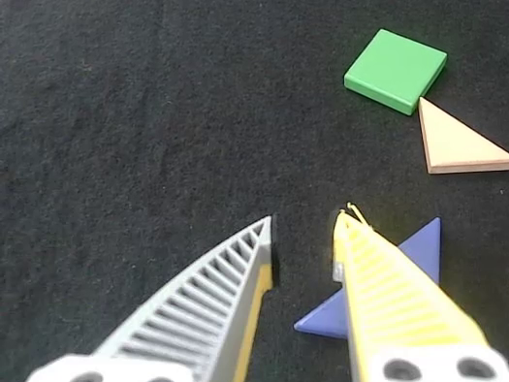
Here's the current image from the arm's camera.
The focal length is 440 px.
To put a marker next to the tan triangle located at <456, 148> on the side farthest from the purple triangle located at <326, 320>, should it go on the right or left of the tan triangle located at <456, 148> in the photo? right
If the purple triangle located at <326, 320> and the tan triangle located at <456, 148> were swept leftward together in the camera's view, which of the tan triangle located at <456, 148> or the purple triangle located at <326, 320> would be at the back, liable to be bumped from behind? the tan triangle
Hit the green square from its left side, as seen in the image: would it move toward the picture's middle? no
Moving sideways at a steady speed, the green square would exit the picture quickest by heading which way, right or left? right
